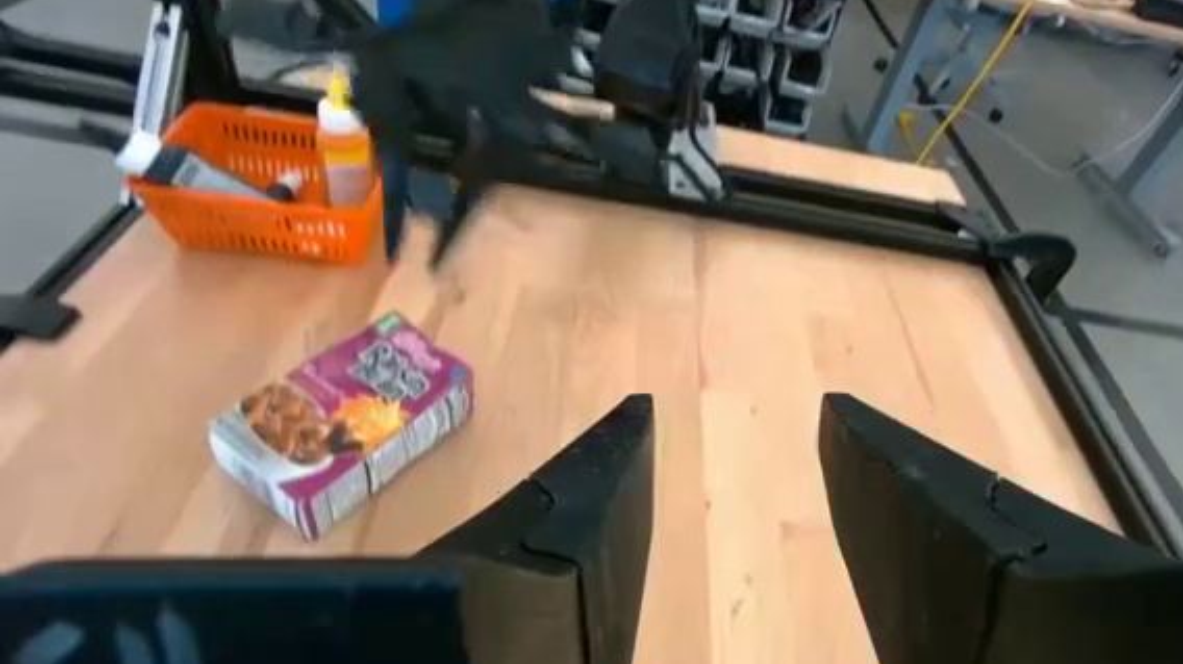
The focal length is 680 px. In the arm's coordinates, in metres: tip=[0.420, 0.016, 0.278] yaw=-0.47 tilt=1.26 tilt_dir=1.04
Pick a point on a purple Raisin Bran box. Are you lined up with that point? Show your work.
Purple Raisin Bran box: at (321, 436)
Going straight down, the gripper lands: below the image
Offset right in the image ≈ -0.152 m
Offset up in the image ≈ 0.154 m
Image right, in the arm's axes = (cos(yaw), sin(yaw)) = (cos(-0.47), sin(-0.47)) = (0.892, -0.453)
Image up, in the arm's axes = (-sin(yaw), cos(yaw)) = (0.453, 0.892)
Move = offset right × image right + offset up × image up = -0.152 × (0.892, -0.453) + 0.154 × (0.453, 0.892) = (-0.066, 0.206) m
New position = tip + move = (0.420, 0.016) + (-0.066, 0.206) = (0.354, 0.222) m
Distance to move = √((-0.066)² + 0.206²) = 0.216 m
Lined up (within 0.02 m)? 0.216 ≥ 0.02, so no
